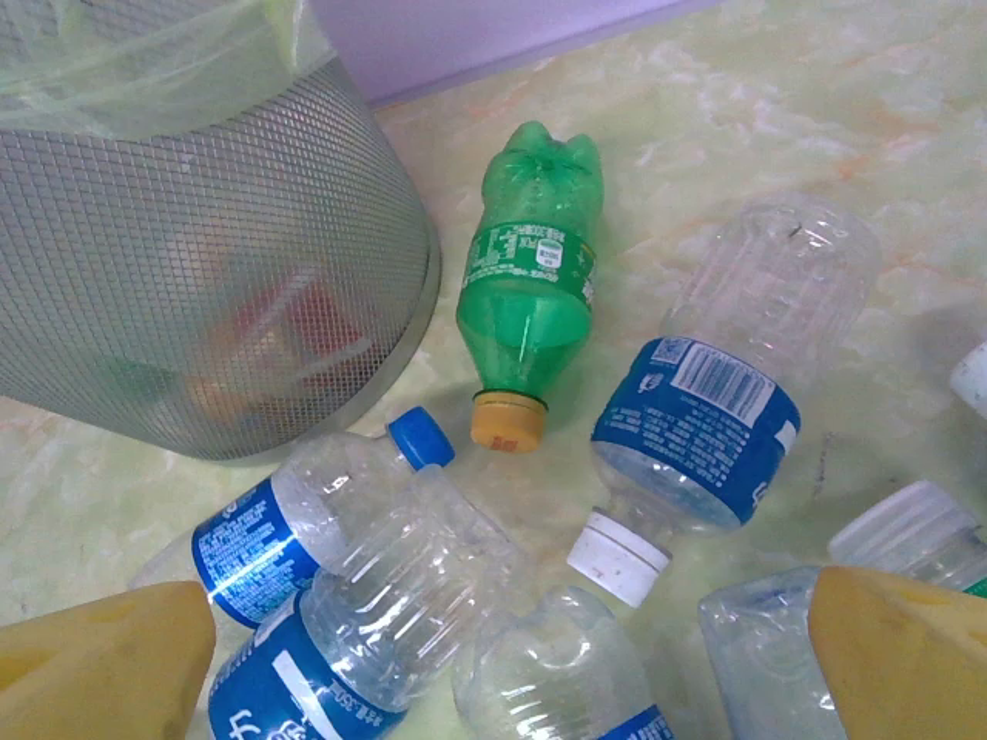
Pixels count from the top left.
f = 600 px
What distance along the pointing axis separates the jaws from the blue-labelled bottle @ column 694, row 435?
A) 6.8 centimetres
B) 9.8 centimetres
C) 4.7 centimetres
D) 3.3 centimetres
B)
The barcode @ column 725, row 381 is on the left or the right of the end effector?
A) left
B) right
B)
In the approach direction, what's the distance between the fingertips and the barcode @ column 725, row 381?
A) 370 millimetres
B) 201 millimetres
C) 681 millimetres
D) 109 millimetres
D)
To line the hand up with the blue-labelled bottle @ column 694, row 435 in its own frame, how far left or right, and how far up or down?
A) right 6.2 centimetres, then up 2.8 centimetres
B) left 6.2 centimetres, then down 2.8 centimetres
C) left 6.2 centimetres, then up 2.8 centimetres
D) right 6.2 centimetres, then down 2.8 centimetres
D)
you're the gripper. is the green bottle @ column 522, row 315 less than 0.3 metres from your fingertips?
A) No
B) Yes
B)
